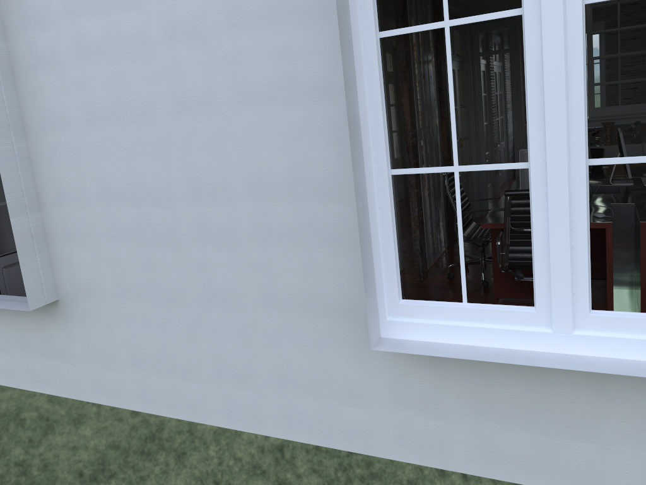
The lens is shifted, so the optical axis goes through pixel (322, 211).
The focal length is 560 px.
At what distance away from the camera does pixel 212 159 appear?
9.21 ft

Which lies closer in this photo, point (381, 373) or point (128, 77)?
point (381, 373)

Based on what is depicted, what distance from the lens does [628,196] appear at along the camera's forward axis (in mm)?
4486

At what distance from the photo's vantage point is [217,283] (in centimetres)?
296

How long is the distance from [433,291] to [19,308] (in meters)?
3.23

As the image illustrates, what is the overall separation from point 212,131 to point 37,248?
151 cm

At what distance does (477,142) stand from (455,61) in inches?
50.6

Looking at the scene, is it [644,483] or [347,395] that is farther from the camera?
[347,395]

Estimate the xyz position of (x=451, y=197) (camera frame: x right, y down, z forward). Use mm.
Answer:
(1141, -118, 4963)

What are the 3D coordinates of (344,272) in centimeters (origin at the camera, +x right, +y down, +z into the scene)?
(10, 29, 262)

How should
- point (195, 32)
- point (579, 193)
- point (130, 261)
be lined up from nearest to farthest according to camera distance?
point (579, 193) < point (195, 32) < point (130, 261)

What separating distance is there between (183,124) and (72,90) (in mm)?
779

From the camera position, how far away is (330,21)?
7.83ft

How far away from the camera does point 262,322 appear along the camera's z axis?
2.89m

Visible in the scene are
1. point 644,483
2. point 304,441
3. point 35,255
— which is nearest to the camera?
point 644,483

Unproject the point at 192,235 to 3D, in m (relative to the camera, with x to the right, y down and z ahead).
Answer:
(-0.69, 0.13, 2.97)

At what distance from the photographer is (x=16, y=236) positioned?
10.9ft

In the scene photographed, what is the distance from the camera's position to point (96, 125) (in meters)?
3.10

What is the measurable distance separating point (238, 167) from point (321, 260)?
61 centimetres

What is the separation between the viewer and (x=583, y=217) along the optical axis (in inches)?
78.9

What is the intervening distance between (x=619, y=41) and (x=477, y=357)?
20.6ft

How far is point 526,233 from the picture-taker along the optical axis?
3.83 m

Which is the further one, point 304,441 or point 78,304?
point 78,304
